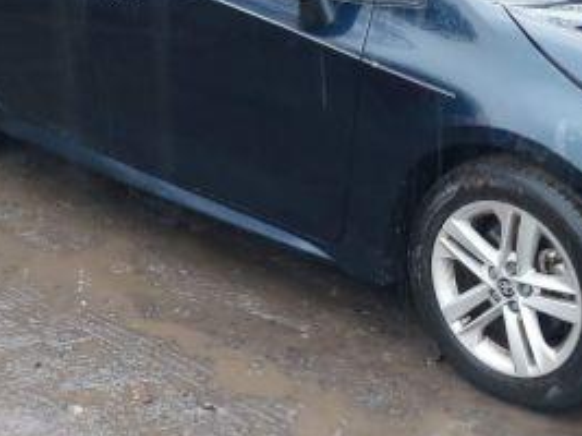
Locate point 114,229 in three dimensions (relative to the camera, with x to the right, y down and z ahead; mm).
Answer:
(-654, 40, 4428)

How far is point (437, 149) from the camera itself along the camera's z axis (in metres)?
3.16

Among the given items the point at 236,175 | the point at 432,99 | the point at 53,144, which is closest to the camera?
the point at 432,99

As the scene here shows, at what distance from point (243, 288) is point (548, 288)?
1.25 meters

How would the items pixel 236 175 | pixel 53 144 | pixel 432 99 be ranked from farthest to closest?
pixel 53 144
pixel 236 175
pixel 432 99

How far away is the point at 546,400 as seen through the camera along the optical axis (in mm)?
3140

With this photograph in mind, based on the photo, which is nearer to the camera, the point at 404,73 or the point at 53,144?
the point at 404,73

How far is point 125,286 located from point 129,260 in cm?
20

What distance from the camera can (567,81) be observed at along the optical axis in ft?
9.56

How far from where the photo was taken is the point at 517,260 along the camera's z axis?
309 cm

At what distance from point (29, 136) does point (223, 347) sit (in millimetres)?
1383

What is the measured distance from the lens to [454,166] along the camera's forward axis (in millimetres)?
3191

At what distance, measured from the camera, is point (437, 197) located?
322 cm

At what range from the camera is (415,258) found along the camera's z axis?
131 inches

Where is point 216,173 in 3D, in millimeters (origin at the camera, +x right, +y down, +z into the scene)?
(-237, -148, 3784)

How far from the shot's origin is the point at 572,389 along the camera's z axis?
3.07 meters

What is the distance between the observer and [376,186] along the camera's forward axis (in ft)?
11.0

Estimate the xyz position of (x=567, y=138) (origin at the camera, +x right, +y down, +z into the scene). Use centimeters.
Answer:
(71, -20, 287)

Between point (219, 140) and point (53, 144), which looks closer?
point (219, 140)

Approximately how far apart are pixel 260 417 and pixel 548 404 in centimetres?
80

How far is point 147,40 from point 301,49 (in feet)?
2.18

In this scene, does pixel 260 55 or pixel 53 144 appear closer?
pixel 260 55

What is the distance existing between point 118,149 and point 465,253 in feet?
4.80
